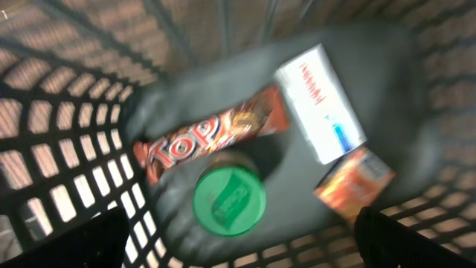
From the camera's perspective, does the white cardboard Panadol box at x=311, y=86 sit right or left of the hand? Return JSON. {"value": "right"}
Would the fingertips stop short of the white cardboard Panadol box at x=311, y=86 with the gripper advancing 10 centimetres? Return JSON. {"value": true}
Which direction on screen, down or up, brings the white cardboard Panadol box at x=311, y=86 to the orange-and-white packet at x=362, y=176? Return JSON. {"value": "down"}
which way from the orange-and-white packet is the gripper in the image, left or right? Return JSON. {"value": "left"}
